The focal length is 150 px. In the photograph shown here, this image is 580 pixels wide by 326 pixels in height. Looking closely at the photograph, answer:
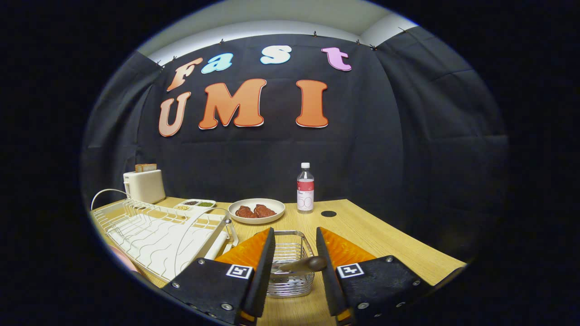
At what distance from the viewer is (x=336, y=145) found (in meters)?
0.692

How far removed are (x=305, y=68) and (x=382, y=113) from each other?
508 mm

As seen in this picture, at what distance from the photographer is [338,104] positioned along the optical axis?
0.671 meters

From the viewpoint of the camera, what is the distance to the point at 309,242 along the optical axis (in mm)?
298

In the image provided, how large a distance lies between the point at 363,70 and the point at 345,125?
47.9cm

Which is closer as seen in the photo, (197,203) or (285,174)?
(197,203)

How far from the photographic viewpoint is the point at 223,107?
2.036 ft

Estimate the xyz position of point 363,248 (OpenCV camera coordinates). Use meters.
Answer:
(0.145, 0.191, 0.245)

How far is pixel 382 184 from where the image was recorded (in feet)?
2.307

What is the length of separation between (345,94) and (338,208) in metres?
0.656

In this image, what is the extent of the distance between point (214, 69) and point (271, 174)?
803mm

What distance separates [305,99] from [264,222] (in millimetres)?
641

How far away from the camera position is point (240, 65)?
600mm

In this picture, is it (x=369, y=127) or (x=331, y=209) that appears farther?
(x=369, y=127)

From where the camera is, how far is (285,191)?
690 mm

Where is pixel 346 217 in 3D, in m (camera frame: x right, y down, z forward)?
(0.172, 0.180, 0.440)

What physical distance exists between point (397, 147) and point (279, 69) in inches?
31.67

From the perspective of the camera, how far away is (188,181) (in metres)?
0.648

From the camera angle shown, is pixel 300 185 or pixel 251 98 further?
pixel 251 98

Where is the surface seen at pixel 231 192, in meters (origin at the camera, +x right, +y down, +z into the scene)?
(-0.306, 0.129, 0.669)

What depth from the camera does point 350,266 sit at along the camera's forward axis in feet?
0.204
